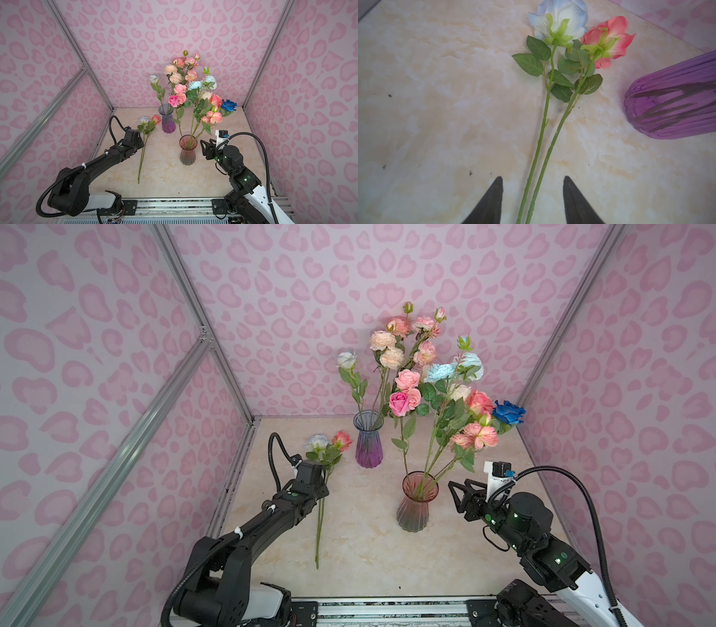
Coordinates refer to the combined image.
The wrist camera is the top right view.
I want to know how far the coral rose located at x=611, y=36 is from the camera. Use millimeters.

212 mm

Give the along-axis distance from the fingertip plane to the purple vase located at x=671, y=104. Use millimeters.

87 mm

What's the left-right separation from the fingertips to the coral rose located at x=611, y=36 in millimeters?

right 138 mm

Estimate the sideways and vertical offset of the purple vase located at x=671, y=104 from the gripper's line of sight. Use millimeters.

right 186 mm / up 22 mm

